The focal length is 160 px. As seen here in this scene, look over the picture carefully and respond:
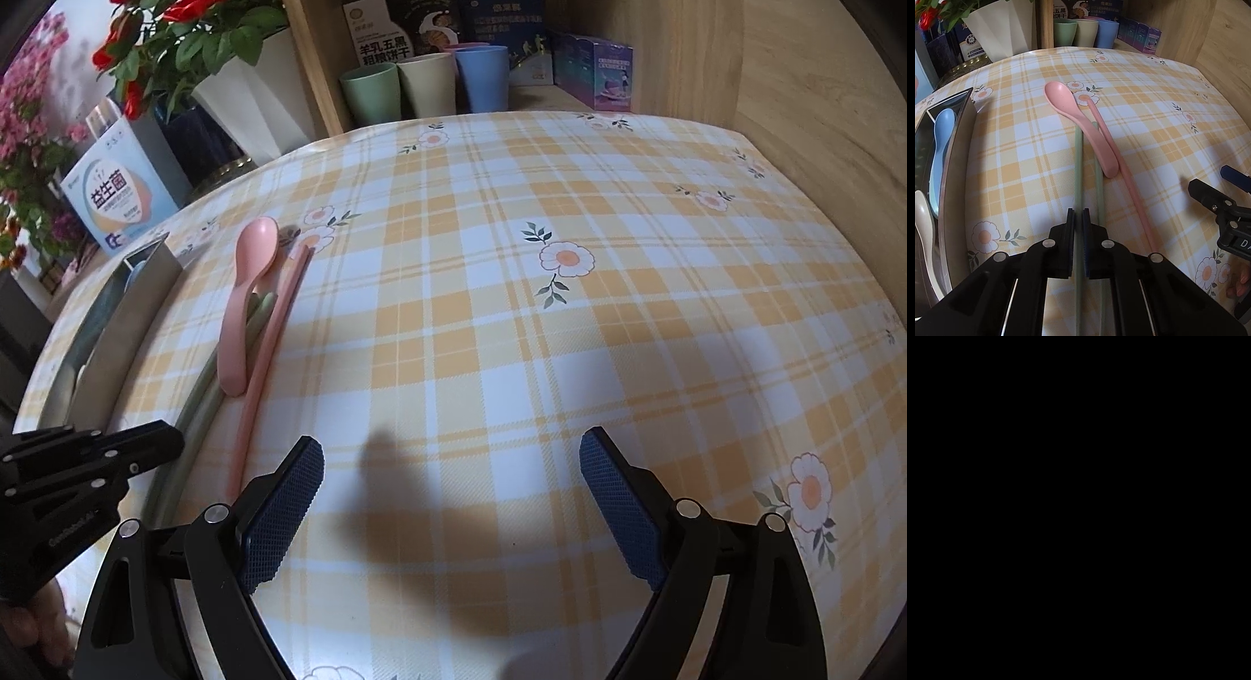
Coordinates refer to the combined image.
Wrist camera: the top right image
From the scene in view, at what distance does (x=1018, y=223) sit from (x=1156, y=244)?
12.4cm

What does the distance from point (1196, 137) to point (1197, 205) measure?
0.11 meters

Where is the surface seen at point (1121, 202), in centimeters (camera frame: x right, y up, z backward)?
(3.5, -3.1, -13.9)

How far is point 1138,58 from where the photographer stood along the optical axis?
0.34 metres

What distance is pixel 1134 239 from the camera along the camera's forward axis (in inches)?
4.85

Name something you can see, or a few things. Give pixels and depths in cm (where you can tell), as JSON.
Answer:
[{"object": "pink chopstick", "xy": [1129, 182], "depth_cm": 14.9}, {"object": "pink spoon", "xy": [1078, 121], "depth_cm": 16.5}, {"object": "blue spoon", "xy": [940, 144]}, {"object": "cream spoon", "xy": [924, 227]}, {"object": "tray", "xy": [957, 144], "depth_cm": 12.2}]

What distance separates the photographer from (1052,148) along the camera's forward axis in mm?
162

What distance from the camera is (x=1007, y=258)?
62 mm

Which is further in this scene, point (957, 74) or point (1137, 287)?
point (957, 74)

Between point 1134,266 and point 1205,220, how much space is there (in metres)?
0.14

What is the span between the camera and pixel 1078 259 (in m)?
0.11

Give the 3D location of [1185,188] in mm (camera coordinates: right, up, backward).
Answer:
(115, -23, -151)

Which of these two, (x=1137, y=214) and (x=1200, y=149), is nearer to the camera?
(x=1137, y=214)

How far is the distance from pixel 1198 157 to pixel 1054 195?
0.19 meters

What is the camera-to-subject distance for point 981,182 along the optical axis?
13.6 centimetres

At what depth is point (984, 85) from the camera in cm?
22.6

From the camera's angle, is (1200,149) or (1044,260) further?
(1200,149)

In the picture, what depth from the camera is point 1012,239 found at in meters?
0.12
